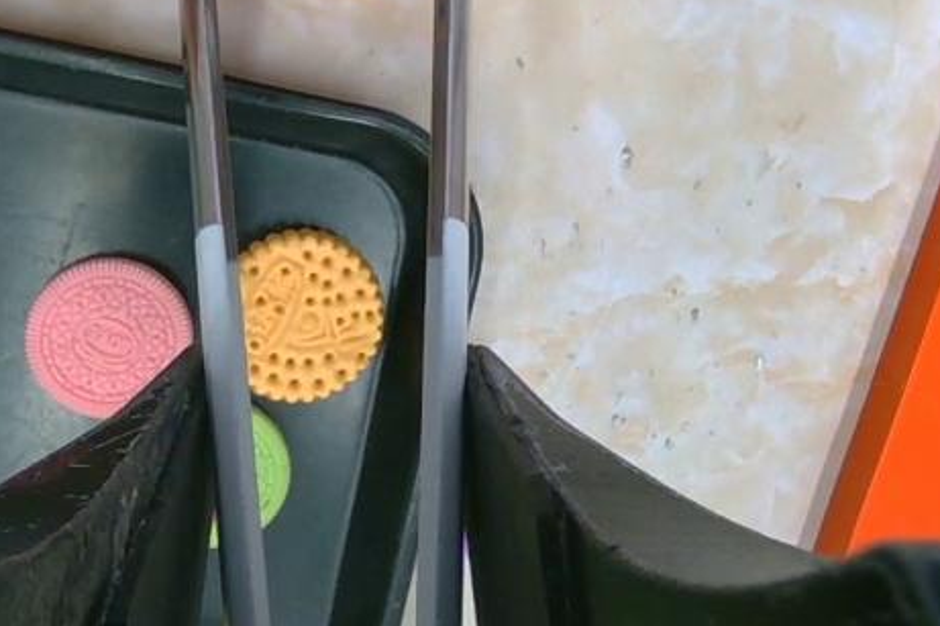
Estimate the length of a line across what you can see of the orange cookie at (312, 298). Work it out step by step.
Actual size ~ 4.8 cm
Endpoints: (307, 230), (321, 399)
Size in pixels = sqrt((321 - 307)**2 + (399 - 230)**2) = 170 px
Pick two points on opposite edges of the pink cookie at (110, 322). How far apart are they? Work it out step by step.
Actual size ~ 4.4 cm
Endpoints: (44, 386), (160, 275)
Size in pixels = sqrt((160 - 44)**2 + (386 - 275)**2) = 161 px
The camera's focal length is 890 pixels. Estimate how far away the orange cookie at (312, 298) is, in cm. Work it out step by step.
Distance from the camera = focal length * actual size / size in pixels = 890 * 4.8 / 170 = 25.1 cm
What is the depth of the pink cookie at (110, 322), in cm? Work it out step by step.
Distance from the camera = focal length * actual size / size in pixels = 890 * 4.4 / 161 = 24.3 cm
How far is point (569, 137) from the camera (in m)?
0.263
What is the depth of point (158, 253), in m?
0.244
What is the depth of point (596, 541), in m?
0.070
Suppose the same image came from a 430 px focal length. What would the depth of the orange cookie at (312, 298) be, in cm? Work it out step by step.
Distance from the camera = focal length * actual size / size in pixels = 430 * 4.8 / 170 = 12.1 cm
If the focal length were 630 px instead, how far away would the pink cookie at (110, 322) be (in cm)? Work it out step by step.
Distance from the camera = focal length * actual size / size in pixels = 630 * 4.4 / 161 = 17.2 cm
